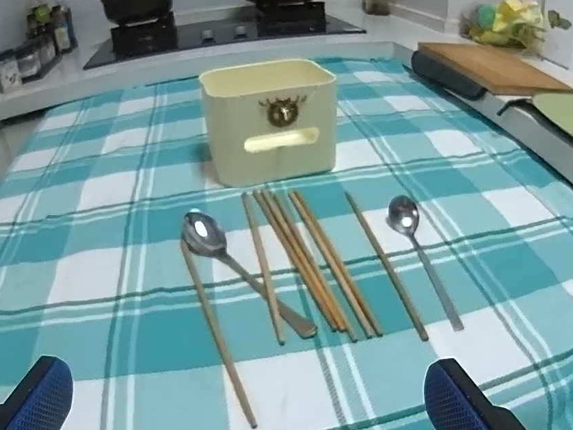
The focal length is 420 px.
- will need to grip the cream utensil holder box located at <269, 116>, how wide is it
In centimeters, please. Leave out the unit.
= 16.3
- How far away does the steel spoon located at <403, 216> sit from the point where this was shot in centimeters? Leave out the unit.
= 43.5
- What's nearer the camera in this picture, the wooden chopstick located at <212, 320> or the cream utensil holder box located at <269, 116>?
= wooden chopstick
